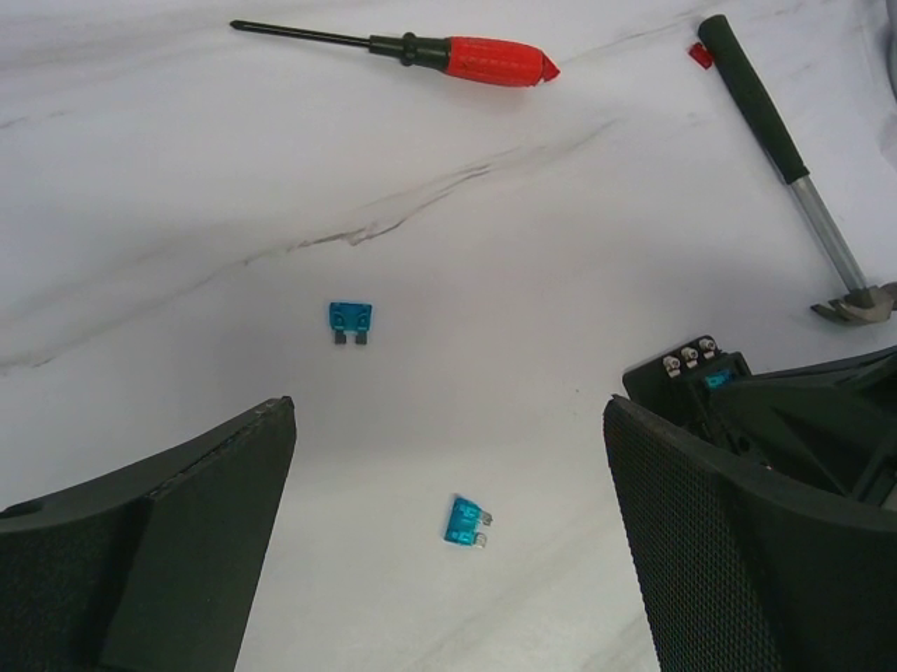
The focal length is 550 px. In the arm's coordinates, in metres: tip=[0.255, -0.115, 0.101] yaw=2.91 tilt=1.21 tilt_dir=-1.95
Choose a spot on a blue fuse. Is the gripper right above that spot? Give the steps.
Blue fuse: at (466, 518)
Spot straight below the gripper: (352, 443)
Offset right in the picture ≈ 0.050 m
Offset up in the picture ≈ -0.030 m
Picture right, in the arm's axes = (cos(yaw), sin(yaw)) = (cos(2.91), sin(2.91)) = (-0.973, 0.230)
Picture up, in the arm's axes = (-sin(yaw), cos(yaw)) = (-0.230, -0.973)
Move = offset right · picture right + offset up · picture up = 0.050 · (-0.973, 0.230) + (-0.030) · (-0.230, -0.973) = (-0.042, 0.041) m
Target = tip + move = (0.255, -0.115) + (-0.042, 0.041) = (0.213, -0.074) m
Length of the move = √((-0.042)² + 0.041²) = 0.059 m
Lined up (within 0.02 m)? 0.059 ≥ 0.02, so no
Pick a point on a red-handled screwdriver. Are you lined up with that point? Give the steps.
Red-handled screwdriver: at (491, 62)
Spot straight below the gripper: (352, 443)
Offset right in the picture ≈ 0.060 m
Offset up in the picture ≈ 0.206 m
Picture right, in the arm's axes = (cos(yaw), sin(yaw)) = (cos(2.91), sin(2.91)) = (-0.973, 0.230)
Picture up, in the arm's axes = (-sin(yaw), cos(yaw)) = (-0.230, -0.973)
Move = offset right · picture right + offset up · picture up = 0.060 · (-0.973, 0.230) + 0.206 · (-0.230, -0.973) = (-0.106, -0.187) m
Target = tip + move = (0.255, -0.115) + (-0.106, -0.187) = (0.149, -0.302) m
Length of the move = √((-0.106)² + (-0.187)²) = 0.215 m
Lined up (within 0.02 m)? 0.215 ≥ 0.02, so no
